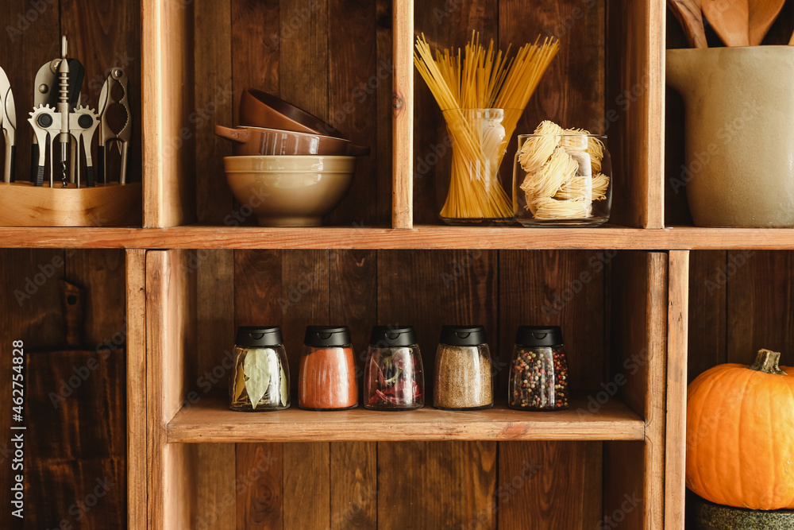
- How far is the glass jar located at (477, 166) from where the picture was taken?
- 129.6 cm
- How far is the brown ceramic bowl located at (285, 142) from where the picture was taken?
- 125.2 cm
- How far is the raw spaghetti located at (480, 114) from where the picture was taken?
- 129.0 cm
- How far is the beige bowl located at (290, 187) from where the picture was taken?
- 125.3 cm
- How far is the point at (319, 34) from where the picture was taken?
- 140.3 cm
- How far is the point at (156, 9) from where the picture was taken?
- 120.2 cm
